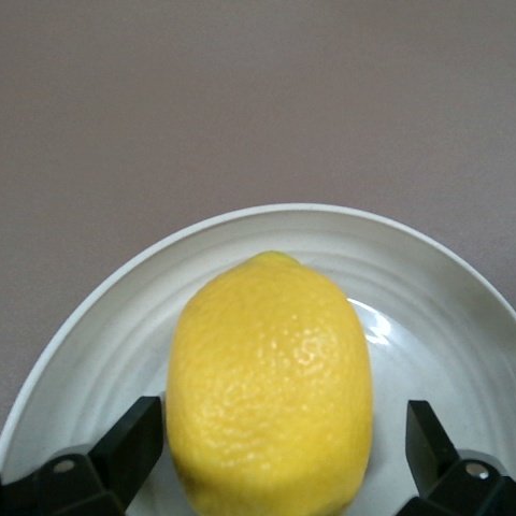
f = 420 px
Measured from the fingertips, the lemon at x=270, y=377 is 7 centimeters away.
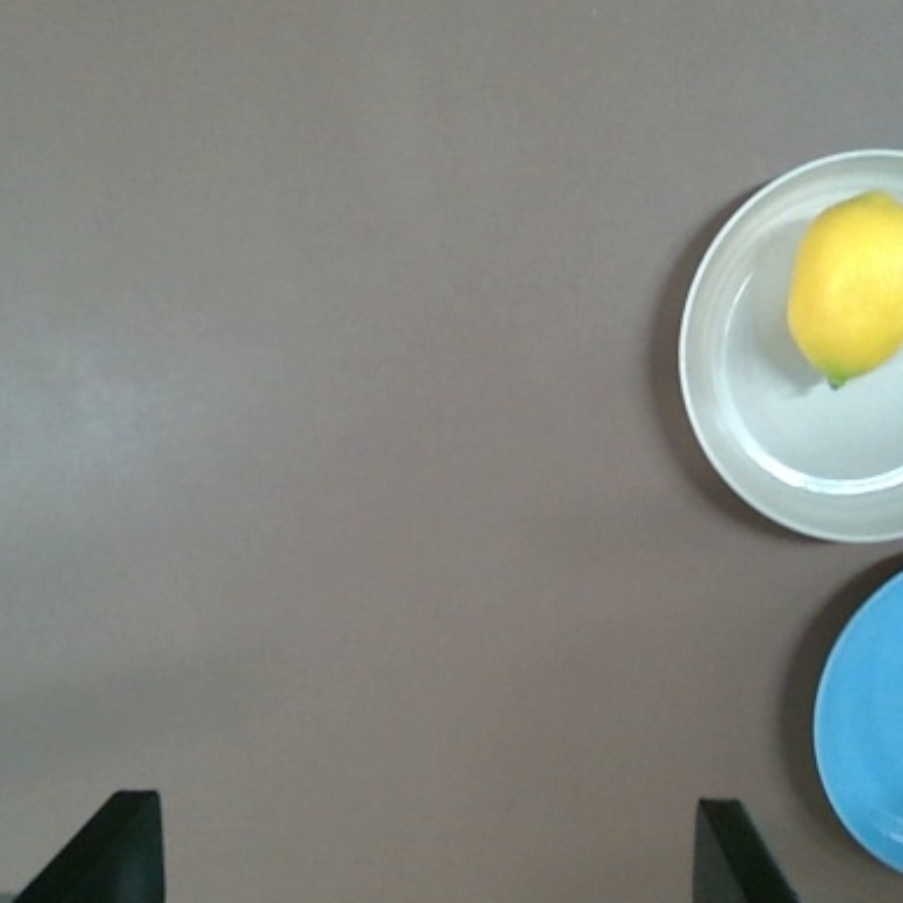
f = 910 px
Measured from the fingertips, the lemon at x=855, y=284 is 35 centimeters away.
